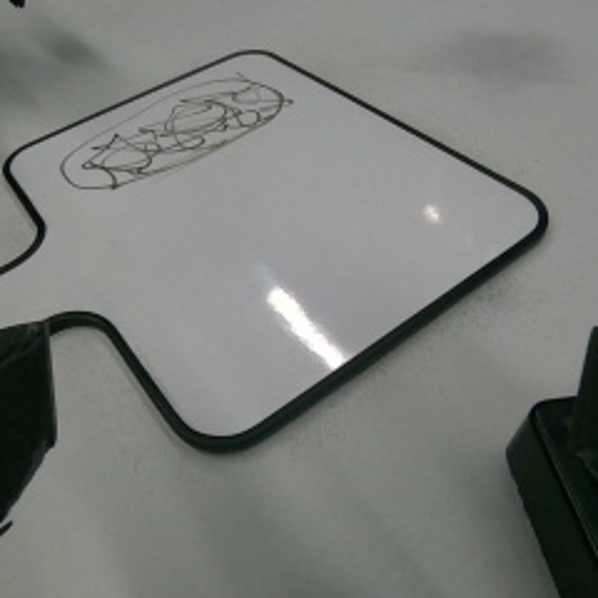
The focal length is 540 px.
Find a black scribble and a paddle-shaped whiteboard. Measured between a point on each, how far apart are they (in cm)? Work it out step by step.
Black scribble: at (195, 120), depth: about 27.2 cm
Paddle-shaped whiteboard: at (270, 230), depth: about 21.3 cm
Difference across the image: about 7.2 cm
Depth difference = 27.2 - 21.3 = 5.9 cm
Distance = sqrt(difference across the image^2 + depth difference^2) = sqrt(7.2^2 + 5.9^2) = 9.3 cm
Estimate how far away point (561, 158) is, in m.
0.23
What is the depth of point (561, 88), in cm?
26.2
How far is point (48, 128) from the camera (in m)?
0.29
